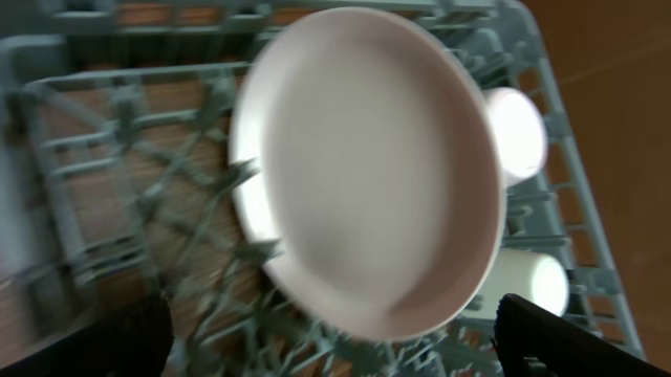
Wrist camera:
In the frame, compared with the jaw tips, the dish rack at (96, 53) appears higher.
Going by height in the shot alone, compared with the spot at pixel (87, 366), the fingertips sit higher.
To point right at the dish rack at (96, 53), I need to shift 16 cm to the left and 6 cm up.
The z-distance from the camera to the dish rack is 22 cm.
